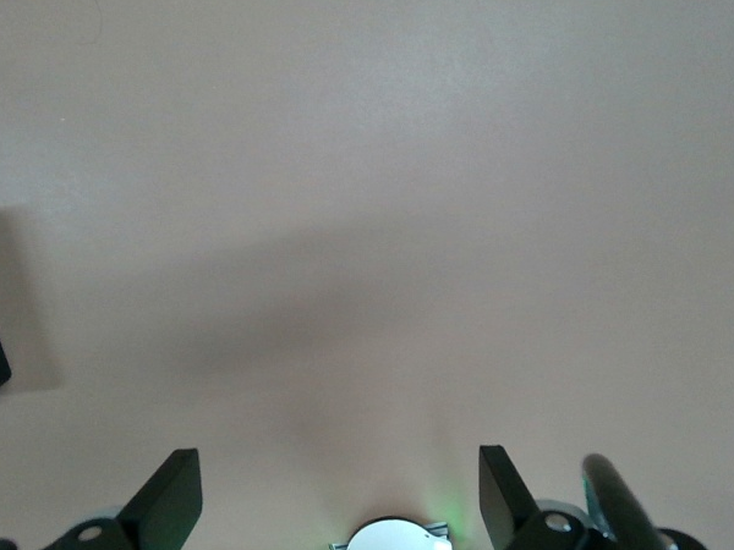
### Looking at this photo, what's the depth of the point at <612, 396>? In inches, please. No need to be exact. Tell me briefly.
It's 26 inches away.

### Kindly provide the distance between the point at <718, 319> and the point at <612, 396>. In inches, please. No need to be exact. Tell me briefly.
About 7 inches apart.

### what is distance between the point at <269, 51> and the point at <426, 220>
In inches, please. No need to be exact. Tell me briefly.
Estimated: 11 inches.

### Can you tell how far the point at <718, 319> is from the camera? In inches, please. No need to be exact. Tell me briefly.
Close to 25 inches.

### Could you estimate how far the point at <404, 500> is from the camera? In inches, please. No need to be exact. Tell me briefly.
28 inches from the camera.

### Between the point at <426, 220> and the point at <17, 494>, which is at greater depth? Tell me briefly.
It would be the point at <17, 494>.

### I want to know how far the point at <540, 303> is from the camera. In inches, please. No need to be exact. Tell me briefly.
It's 25 inches away.

